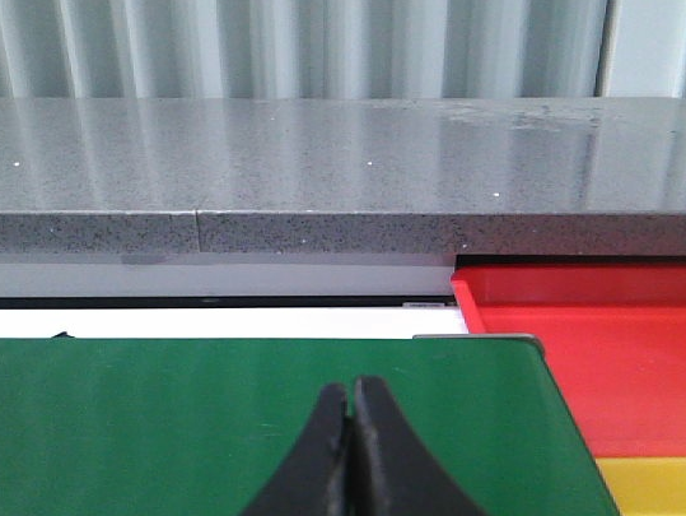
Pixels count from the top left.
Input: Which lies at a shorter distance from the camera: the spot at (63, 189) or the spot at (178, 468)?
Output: The spot at (178, 468) is closer.
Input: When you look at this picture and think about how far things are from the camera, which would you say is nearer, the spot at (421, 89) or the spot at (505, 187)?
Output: Should be the spot at (505, 187).
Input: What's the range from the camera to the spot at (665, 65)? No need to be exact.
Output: Roughly 987 millimeters.
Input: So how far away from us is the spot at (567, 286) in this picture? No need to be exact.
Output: Somewhere near 538 millimeters.
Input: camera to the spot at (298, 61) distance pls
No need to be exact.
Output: Looks like 1014 millimeters.
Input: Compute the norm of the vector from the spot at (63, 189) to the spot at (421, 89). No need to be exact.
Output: roughly 604 millimeters
